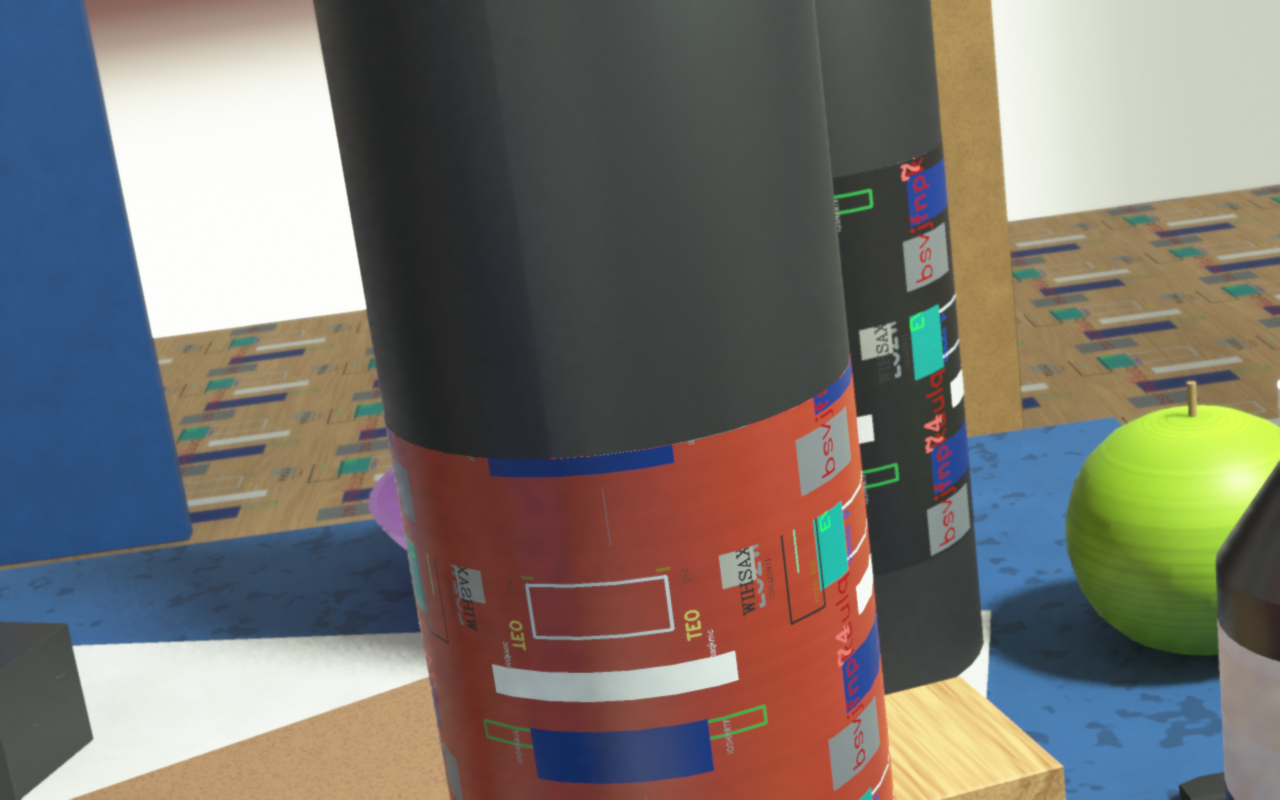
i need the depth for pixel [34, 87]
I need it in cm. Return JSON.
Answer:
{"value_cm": 330.1}
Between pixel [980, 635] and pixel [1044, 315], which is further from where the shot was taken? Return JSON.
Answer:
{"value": "pixel [1044, 315]"}
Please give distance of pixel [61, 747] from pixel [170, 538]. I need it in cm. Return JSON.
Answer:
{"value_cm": 300.5}
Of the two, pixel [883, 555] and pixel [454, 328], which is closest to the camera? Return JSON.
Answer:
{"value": "pixel [454, 328]"}
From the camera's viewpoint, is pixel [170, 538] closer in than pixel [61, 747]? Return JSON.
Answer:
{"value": false}
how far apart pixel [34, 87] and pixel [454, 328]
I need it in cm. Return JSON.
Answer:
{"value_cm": 315.8}
